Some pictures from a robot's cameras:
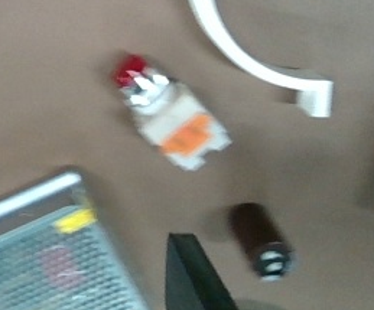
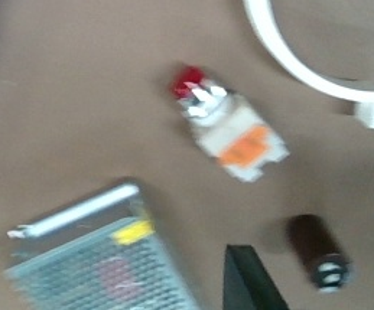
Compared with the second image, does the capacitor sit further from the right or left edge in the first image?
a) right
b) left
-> a
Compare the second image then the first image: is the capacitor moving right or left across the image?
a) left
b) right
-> a
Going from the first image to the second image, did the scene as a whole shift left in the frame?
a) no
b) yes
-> a
